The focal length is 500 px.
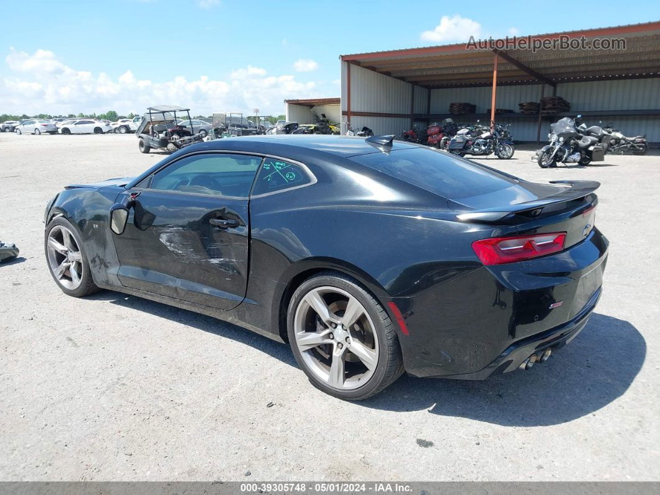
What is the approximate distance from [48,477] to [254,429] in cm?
97

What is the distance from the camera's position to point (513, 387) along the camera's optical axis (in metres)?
3.03

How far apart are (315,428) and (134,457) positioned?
0.91m

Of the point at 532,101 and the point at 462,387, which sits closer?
the point at 462,387

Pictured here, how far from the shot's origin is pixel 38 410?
112 inches

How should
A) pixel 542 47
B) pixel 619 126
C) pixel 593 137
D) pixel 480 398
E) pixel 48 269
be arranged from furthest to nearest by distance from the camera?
pixel 619 126, pixel 542 47, pixel 593 137, pixel 48 269, pixel 480 398

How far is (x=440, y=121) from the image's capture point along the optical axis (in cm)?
3070

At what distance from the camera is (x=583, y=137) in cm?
1527

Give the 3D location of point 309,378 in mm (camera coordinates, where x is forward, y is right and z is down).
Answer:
(3092, -129, 812)

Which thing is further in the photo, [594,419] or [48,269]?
[48,269]

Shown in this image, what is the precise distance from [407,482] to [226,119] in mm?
27182

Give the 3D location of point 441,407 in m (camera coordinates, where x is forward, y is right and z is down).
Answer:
(2.85, 0.63, 0.91)

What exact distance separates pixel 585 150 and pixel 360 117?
38.8ft

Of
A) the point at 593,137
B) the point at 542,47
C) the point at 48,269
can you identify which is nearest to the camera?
the point at 48,269

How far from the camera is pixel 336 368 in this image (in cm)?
292

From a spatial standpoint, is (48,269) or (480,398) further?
(48,269)

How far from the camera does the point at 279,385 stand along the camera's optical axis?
10.2 ft

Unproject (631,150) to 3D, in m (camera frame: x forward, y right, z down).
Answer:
(20.20, 12.18, -3.90)

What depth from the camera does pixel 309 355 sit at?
3.06 metres

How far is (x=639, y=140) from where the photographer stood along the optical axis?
19938 mm

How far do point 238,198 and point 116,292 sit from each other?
2.17m

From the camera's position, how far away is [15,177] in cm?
1355

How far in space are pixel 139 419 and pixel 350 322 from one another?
50.4 inches
